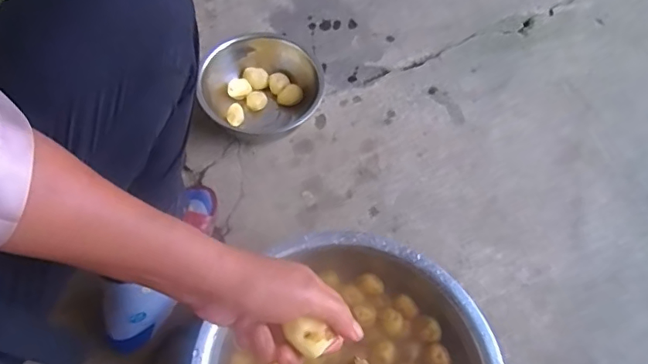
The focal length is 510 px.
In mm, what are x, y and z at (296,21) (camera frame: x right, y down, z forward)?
(-51, -289, 911)

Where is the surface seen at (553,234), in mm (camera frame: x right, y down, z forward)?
(332, 77, 788)

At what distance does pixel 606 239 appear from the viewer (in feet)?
2.615

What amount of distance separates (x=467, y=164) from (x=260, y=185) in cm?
32.5

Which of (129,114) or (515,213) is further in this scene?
(515,213)

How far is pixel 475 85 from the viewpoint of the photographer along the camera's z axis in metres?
0.881

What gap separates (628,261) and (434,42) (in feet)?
1.488

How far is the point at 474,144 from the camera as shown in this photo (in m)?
0.835

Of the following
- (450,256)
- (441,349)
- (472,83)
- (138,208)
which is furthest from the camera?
(472,83)

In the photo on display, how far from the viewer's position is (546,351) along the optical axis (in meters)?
0.717

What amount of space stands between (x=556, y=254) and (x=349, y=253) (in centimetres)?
33.2

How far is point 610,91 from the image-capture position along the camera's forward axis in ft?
3.000

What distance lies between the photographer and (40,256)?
0.316 meters

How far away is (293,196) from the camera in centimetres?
74.9

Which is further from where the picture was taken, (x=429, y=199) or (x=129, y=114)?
(x=429, y=199)

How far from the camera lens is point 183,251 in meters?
0.323

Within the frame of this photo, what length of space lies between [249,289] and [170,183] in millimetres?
167

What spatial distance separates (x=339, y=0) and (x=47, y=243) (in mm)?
759

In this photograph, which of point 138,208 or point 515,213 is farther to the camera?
point 515,213

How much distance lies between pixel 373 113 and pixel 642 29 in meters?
0.534

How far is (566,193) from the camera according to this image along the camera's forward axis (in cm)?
82.1

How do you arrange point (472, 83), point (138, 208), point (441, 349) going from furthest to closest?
point (472, 83), point (441, 349), point (138, 208)

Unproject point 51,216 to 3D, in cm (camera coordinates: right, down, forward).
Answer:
(-17.0, 2.2, 29.8)
